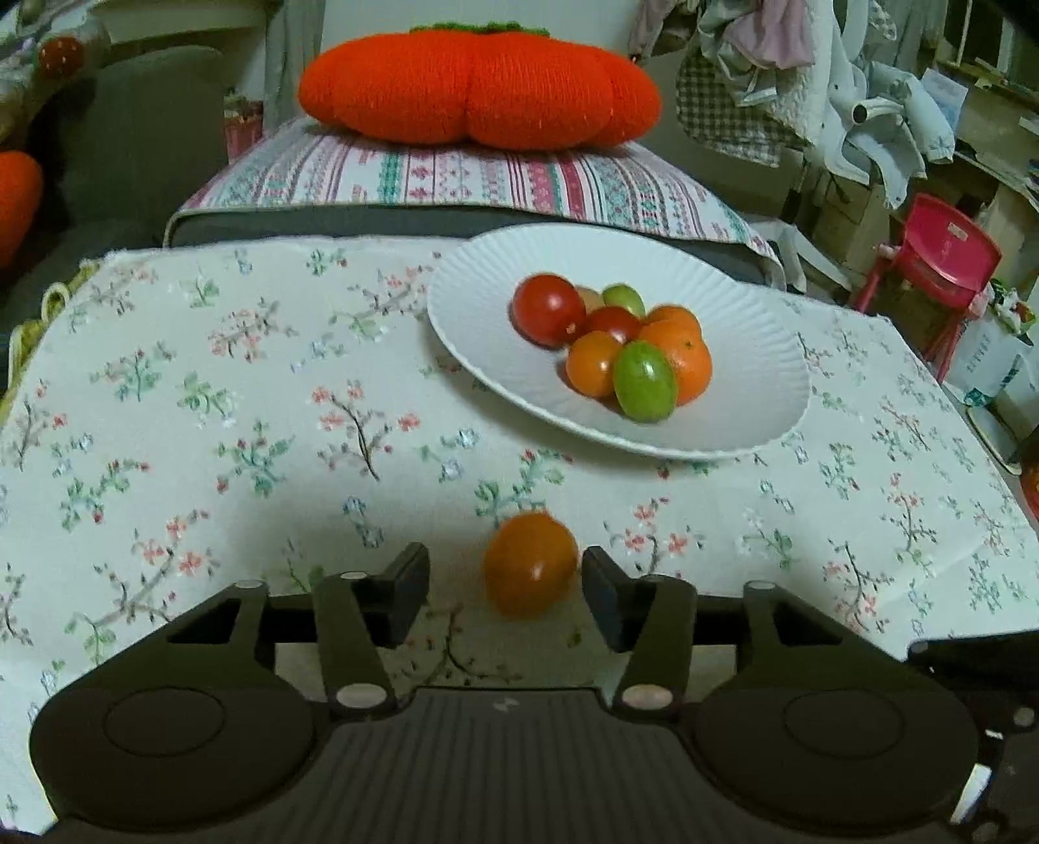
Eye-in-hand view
the red tomato at 546,303_width: 4 centimetres
depth at the white ribbed plate: 23 centimetres
range to the green fruit at 643,376: 20 centimetres
sensor-to-big orange plush pumpkin at 427,86 distance: 30 centimetres
the red tomato at 546,303 distance from lens: 24 centimetres
the big orange plush pumpkin at 427,86 distance from the green fruit at 643,376: 29 centimetres
